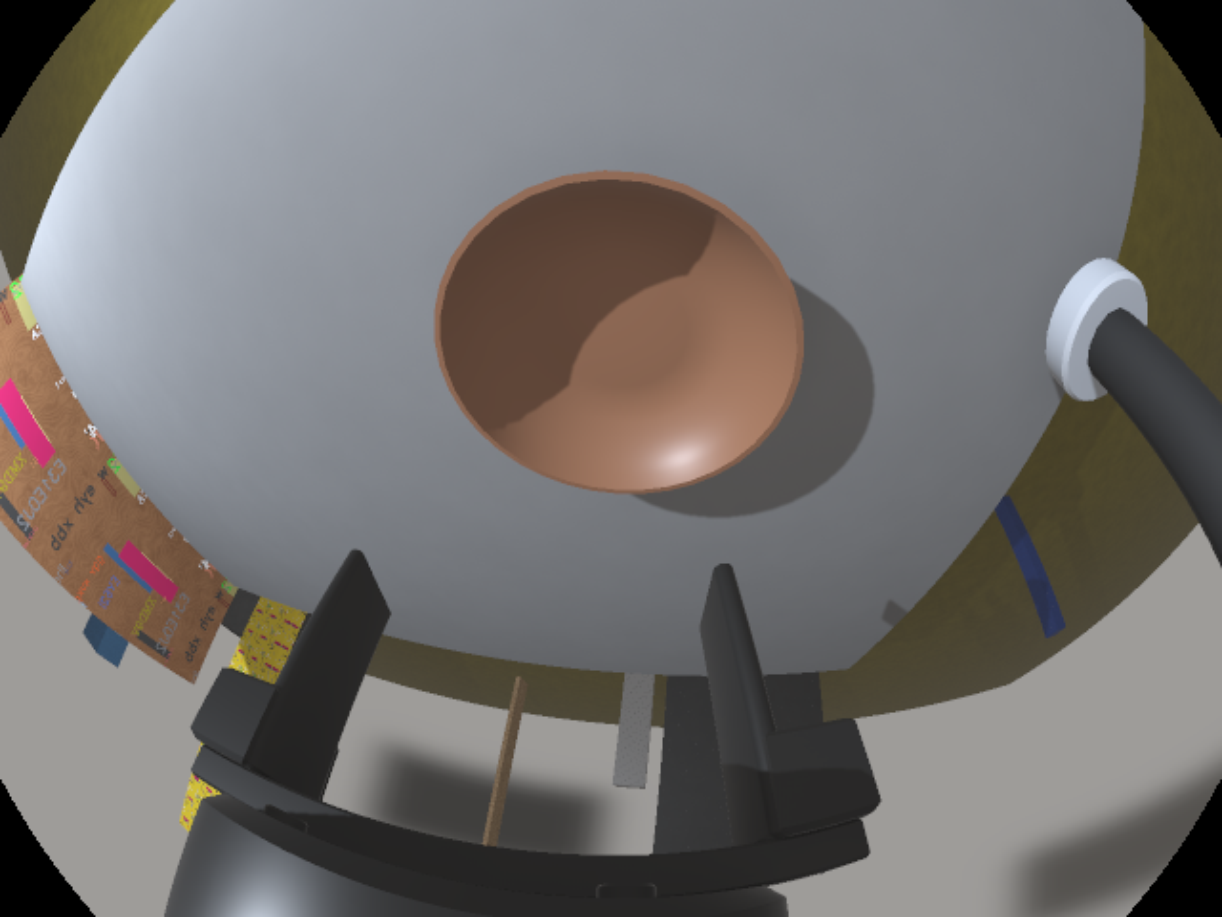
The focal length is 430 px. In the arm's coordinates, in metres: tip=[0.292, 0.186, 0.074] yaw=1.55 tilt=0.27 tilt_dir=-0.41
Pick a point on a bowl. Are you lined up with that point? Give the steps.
Bowl: at (619, 333)
Going straight down, the gripper lands at: (609, 301)
Offset right in the picture ≈ 0.004 m
Offset up in the picture ≈ -0.016 m
Picture right, in the arm's axes = (cos(yaw), sin(yaw)) = (cos(1.55), sin(1.55)) = (0.021, 1.000)
Picture up, in the arm's axes = (-sin(yaw), cos(yaw)) = (-1.000, 0.021)
Move = offset right × picture right + offset up × picture up = 0.004 × (0.021, 1.000) + (-0.016) × (-1.000, 0.021) = (0.016, 0.004) m
New position = tip + move = (0.292, 0.186) + (0.016, 0.004) = (0.308, 0.190) m
Distance to move = √(0.016² + 0.004²) = 0.016 m
Lined up (within 0.02 m)? 0.016 < 0.02, so yes
